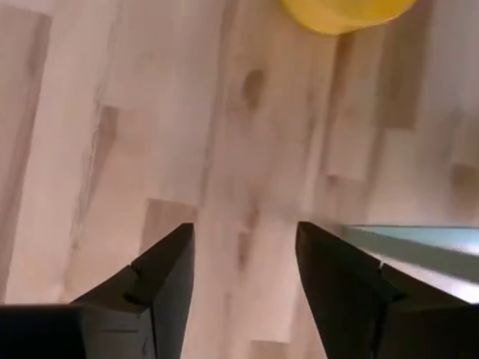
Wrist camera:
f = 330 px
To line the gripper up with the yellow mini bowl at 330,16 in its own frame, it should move 6.8 centimetres right and 8.4 centimetres up.
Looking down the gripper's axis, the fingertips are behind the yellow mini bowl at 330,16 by 16.0 centimetres.
